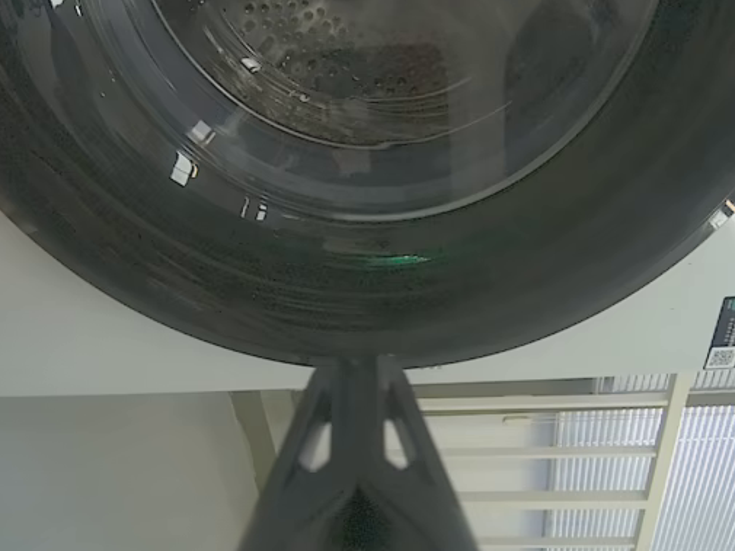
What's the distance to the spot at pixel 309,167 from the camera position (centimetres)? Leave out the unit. 46.2
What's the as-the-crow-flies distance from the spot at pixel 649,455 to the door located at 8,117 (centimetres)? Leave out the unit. 186.0
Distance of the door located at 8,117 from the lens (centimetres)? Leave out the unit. 38.2
